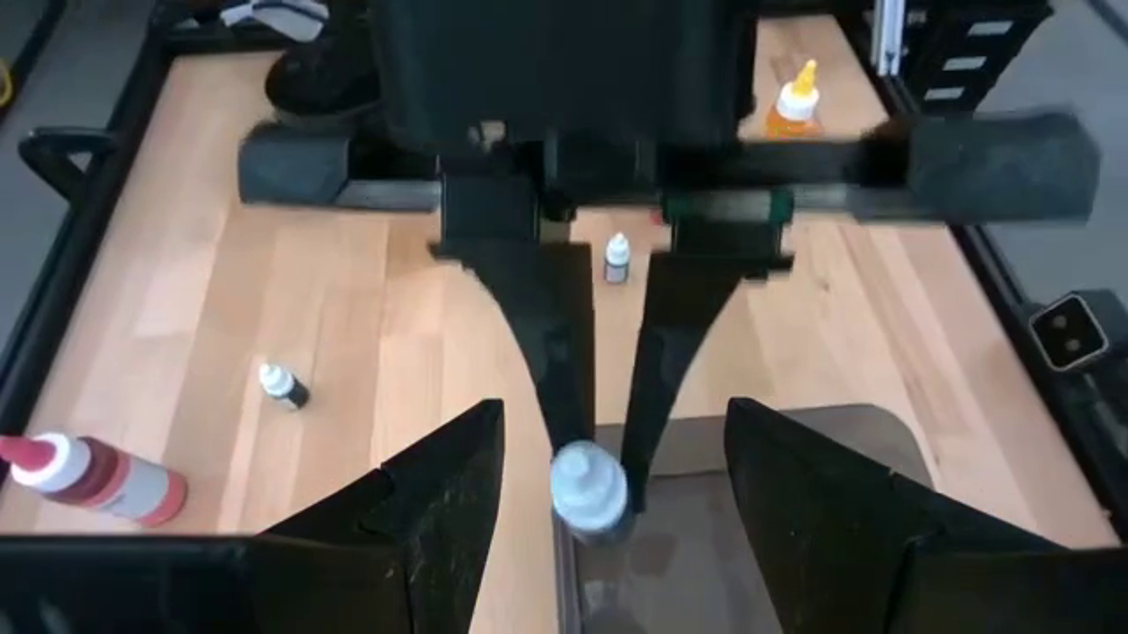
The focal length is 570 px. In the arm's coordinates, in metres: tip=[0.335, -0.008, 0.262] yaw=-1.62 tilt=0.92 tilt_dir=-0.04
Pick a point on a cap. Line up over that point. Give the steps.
Cap: pixel (587, 488)
Where the gripper would land: (616, 462)
Offset right in the picture: about -0.007 m
Offset up in the picture: about -0.005 m
Picture right, in the arm's axes = (cos(yaw), sin(yaw)) = (cos(-1.62), sin(-1.62)) = (-0.049, -0.999)
Picture up, in the arm's axes = (-sin(yaw), cos(yaw)) = (0.999, -0.049)
Move = offset right * picture right + offset up * picture up = -0.007 * (-0.049, -0.999) + (-0.005) * (0.999, -0.049) = (-0.005, 0.007) m
New position = tip + move = (0.335, -0.008) + (-0.005, 0.007) = (0.330, -0.001) m
Distance to move = sqrt((-0.005)^2 + 0.007^2) = 0.009 m
Already lined up (within 0.02 m)? 0.009 < 0.02, so yes
